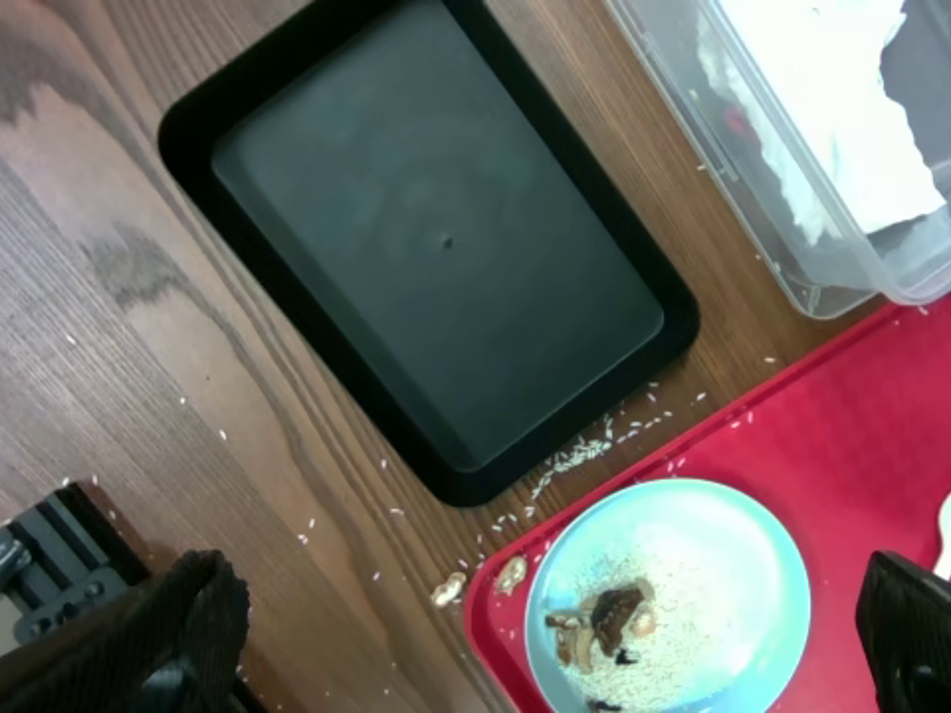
Q1. Please estimate how far the plate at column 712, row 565 lies ahead of the gripper tips along its pointing axis. Tell me briefly.
A1. The plate: 25.0 cm.

Q2. Should the TCP slide left or right to align with the plate? Tell me briefly.
A2. Right, I think.

